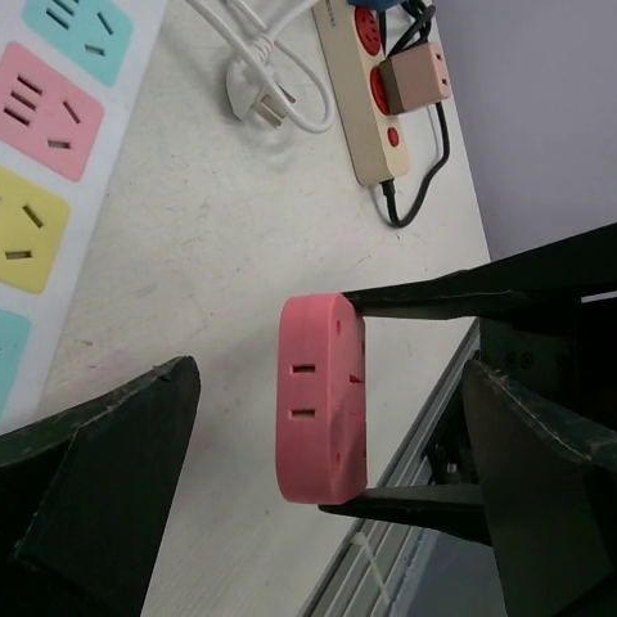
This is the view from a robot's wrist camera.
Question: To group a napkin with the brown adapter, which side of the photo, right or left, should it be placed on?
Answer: right

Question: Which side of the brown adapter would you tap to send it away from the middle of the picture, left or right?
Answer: left

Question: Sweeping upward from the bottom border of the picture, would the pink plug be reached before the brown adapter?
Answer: yes

